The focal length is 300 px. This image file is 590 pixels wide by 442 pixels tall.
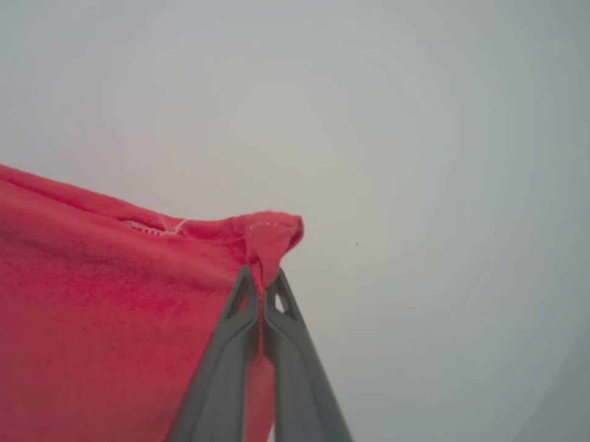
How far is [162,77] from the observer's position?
38.0cm

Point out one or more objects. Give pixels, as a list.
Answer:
- garment (50, 276)

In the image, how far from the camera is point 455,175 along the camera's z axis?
1.338ft

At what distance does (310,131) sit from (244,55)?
129 mm

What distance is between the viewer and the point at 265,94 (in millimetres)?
393

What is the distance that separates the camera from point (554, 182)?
408 mm

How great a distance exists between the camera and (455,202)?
41.3cm

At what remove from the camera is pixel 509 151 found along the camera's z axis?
396 millimetres

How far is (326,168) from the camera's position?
1.355 feet

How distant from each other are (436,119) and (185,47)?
332 millimetres

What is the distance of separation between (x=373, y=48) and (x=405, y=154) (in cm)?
14.0

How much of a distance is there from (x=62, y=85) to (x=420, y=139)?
484 mm

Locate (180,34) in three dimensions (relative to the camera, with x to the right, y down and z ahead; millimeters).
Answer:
(-147, -243, 375)

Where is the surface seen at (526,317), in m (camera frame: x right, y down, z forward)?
(0.302, 0.127, 0.429)

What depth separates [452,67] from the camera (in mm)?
393
